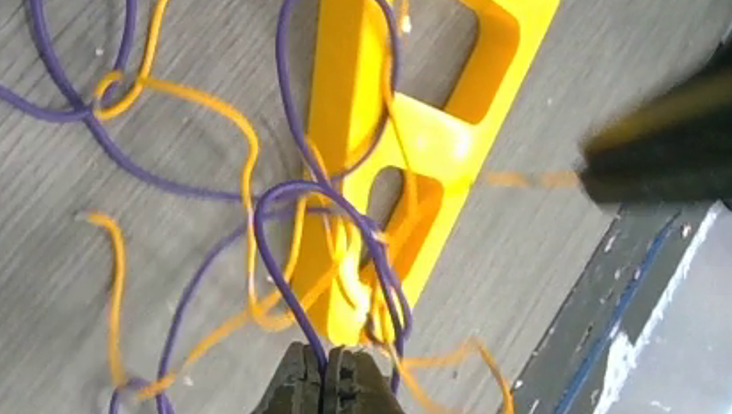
**Question:** How far off is point (731, 240) from whoever took this picture?
[1] 26.8 centimetres [2] 12.8 centimetres [3] 6.1 centimetres [4] 56.1 centimetres
**Answer:** [4]

**Question:** From the camera's point of view, is point (652, 123) or point (423, 294) farther away?
[1] point (423, 294) [2] point (652, 123)
**Answer:** [1]

**Question:** Point (86, 302) to point (114, 153), how far?
[1] 1.6 centimetres [2] 3.4 centimetres [3] 0.8 centimetres
**Answer:** [2]

**Question:** Please report the distance between the lens and point (107, 182).
[1] 23.1 centimetres [2] 16.1 centimetres
**Answer:** [2]

**Question:** How far does point (86, 302) lie from the point of view of this shot?
[1] 8.2 centimetres [2] 33.2 centimetres [3] 66.8 centimetres [4] 16.5 centimetres
**Answer:** [4]

**Question:** Camera-to-point (114, 153) range?
[1] 16.0 centimetres [2] 7.5 centimetres
**Answer:** [1]

**Question:** What is the depth value of point (180, 13)?
[1] 10.2 centimetres [2] 16.4 centimetres
**Answer:** [2]

